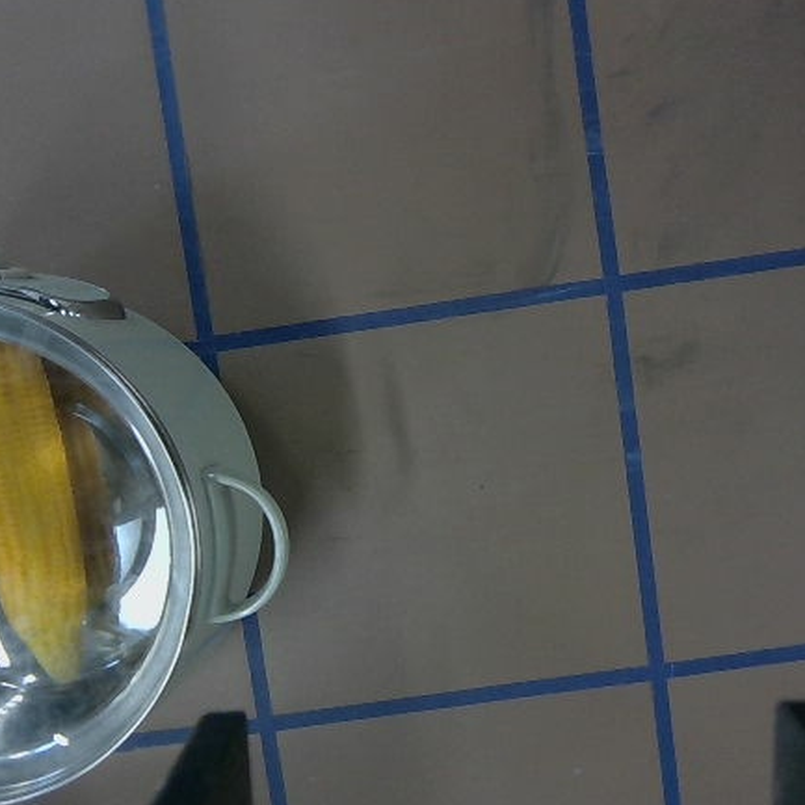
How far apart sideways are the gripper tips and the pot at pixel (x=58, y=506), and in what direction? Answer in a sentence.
The left/right displacement of the pot relative to the tool tip is 8.3 inches to the left.
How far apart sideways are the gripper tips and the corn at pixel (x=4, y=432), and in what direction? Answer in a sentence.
The left/right displacement of the corn at pixel (x=4, y=432) relative to the tool tip is 9.1 inches to the left.
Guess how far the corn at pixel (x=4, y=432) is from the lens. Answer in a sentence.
The camera is separated from the corn at pixel (x=4, y=432) by 16.8 inches.
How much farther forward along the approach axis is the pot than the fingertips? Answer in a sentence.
In the pointing direction, the distance still to close between the jaws and the pot is 11.1 inches.
